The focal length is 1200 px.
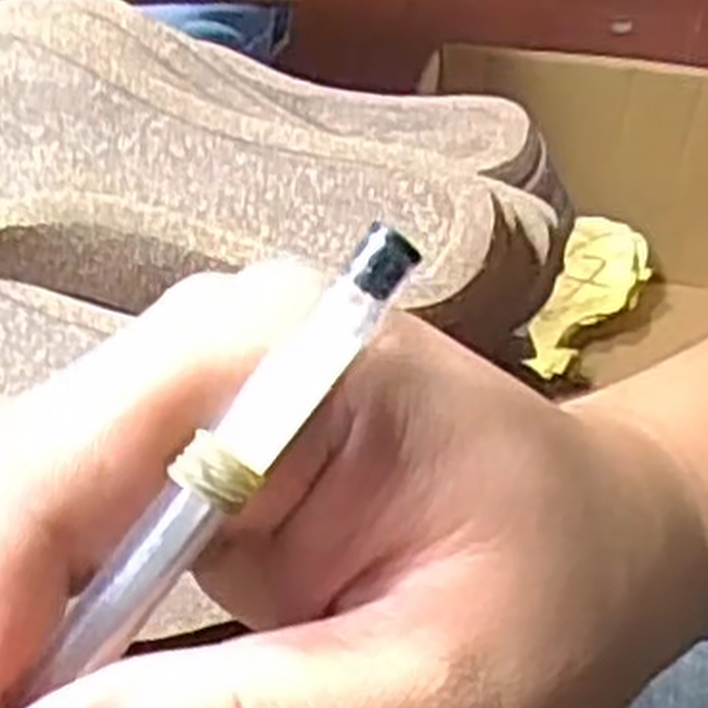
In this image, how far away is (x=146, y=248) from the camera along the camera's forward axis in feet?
1.162

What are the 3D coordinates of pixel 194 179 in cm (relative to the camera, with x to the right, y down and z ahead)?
(-4.7, -5.1, 35.8)

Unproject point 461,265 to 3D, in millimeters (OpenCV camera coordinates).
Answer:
(29, -24, 339)

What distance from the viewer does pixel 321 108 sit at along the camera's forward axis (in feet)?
1.673

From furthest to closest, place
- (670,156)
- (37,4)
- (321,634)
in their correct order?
(670,156) → (37,4) → (321,634)

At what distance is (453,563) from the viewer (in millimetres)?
173

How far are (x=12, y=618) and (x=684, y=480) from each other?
134 millimetres

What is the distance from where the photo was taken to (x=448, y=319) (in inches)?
13.54

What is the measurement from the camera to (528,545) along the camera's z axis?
0.176 meters

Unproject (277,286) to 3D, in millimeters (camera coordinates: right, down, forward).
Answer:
(-12, -10, 182)

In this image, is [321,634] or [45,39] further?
[45,39]

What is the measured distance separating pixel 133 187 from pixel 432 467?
0.211m

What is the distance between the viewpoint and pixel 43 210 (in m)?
0.353

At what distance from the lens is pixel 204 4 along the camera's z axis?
2.294 feet

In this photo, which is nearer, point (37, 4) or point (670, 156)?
point (37, 4)

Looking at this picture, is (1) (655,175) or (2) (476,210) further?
(1) (655,175)

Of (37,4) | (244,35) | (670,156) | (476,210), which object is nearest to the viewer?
(476,210)

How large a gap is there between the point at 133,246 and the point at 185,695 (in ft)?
0.738

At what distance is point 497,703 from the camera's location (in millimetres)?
167

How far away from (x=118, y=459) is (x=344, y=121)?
37.1cm

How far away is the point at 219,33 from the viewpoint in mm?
713

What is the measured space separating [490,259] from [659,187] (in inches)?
37.91
